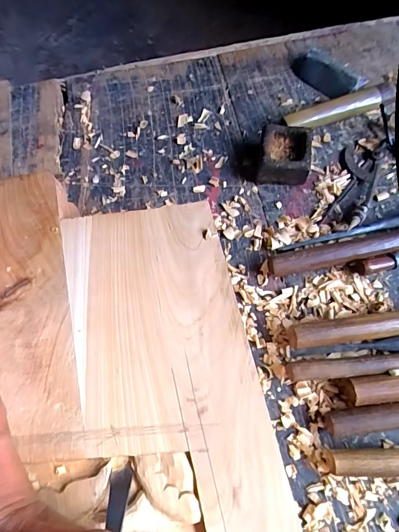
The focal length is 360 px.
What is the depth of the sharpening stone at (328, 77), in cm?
37.5
